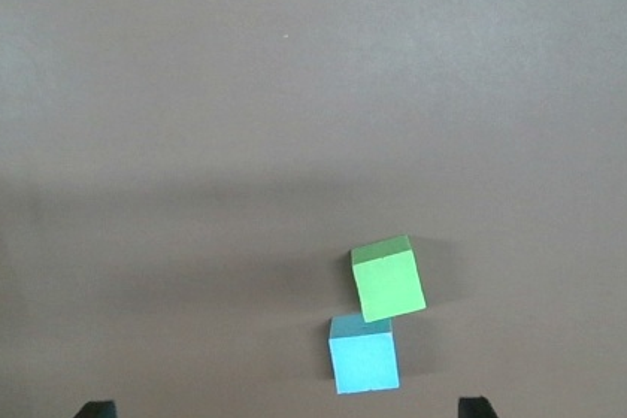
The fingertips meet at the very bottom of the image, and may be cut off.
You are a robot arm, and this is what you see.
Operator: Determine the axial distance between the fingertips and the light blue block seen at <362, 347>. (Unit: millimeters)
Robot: 383mm.
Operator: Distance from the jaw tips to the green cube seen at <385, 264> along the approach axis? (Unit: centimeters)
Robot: 37.2cm.
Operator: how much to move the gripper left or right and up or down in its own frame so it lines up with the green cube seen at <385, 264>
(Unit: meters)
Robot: Right by 0.069m, down by 0.048m.
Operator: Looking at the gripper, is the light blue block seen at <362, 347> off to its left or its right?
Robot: Right.
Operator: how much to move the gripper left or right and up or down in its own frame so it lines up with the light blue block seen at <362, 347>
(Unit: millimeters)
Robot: Right by 48mm, down by 131mm.
